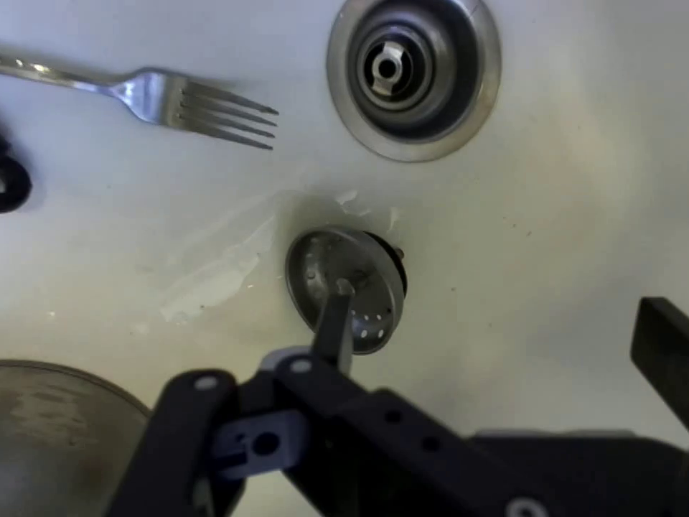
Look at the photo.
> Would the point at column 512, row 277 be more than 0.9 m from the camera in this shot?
nope
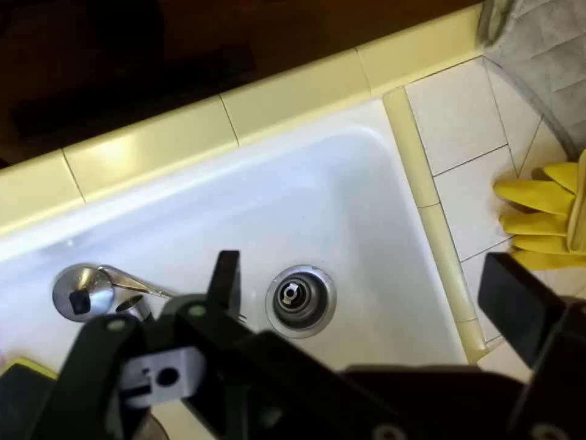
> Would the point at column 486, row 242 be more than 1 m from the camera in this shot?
nope
